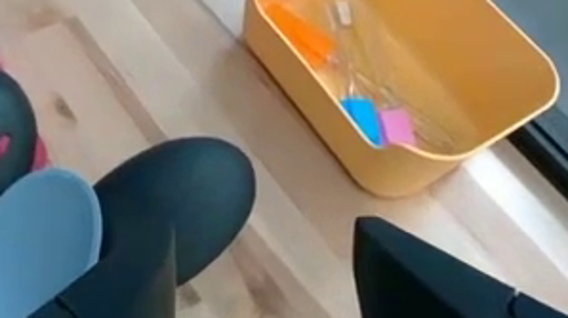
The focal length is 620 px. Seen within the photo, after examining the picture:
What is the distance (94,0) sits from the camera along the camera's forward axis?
0.450 m

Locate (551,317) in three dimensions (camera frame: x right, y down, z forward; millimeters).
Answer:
(30, 18, 74)

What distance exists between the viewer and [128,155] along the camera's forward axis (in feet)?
1.286

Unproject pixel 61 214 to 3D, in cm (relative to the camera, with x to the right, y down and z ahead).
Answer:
(-9.8, 2.4, 26.5)

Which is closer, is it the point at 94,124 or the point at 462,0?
the point at 94,124

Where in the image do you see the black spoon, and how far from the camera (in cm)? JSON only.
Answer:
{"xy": [193, 195], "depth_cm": 30.1}

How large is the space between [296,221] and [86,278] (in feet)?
1.074

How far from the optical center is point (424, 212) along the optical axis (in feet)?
1.424

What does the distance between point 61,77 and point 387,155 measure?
0.721ft

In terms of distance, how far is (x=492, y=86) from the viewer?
18.04 inches

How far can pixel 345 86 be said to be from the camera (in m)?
0.468

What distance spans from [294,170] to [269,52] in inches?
3.36

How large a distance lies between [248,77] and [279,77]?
0.94 inches

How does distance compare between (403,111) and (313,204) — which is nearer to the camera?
(313,204)

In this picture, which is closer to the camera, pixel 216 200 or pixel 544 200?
pixel 216 200

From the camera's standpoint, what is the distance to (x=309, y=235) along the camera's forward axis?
0.401m

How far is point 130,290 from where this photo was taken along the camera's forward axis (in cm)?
7.5

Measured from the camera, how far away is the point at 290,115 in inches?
17.52
